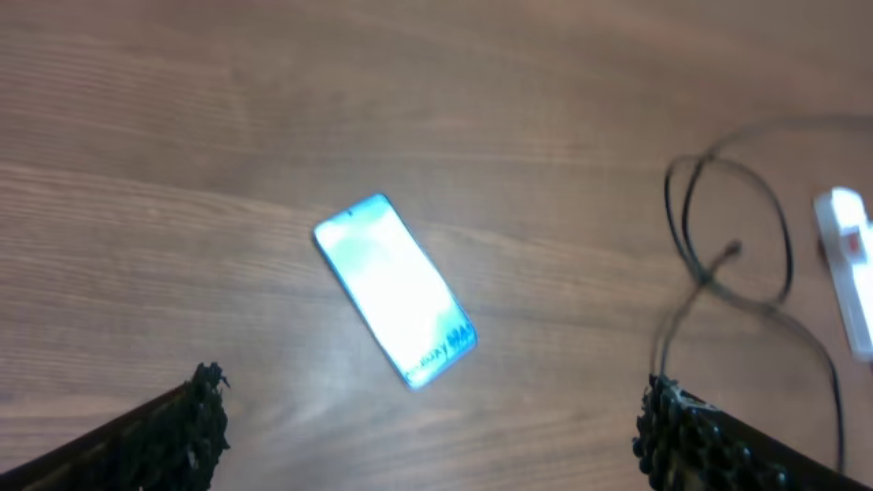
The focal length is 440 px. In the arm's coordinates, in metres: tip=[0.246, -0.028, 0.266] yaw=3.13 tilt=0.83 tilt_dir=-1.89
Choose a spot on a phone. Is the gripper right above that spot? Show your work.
Phone: at (413, 314)
Going straight down, the gripper lands at: (324, 394)
Offset right in the image ~ 0.068 m
Offset up in the image ~ 0.067 m
Image right, in the arm's axes = (cos(yaw), sin(yaw)) = (cos(3.13), sin(3.13)) = (-1.000, 0.012)
Image up, in the arm's axes = (-sin(yaw), cos(yaw)) = (-0.012, -1.000)
Move = offset right * image right + offset up * image up = 0.068 * (-1.000, 0.012) + 0.067 * (-0.012, -1.000) = (-0.069, -0.066) m
Goal = tip + move = (0.246, -0.028) + (-0.069, -0.066) = (0.177, -0.094) m
Distance to move = sqrt((-0.069)**2 + (-0.066)**2) = 0.095 m
Lined up (within 0.02 m)? 0.095 >= 0.02, so no
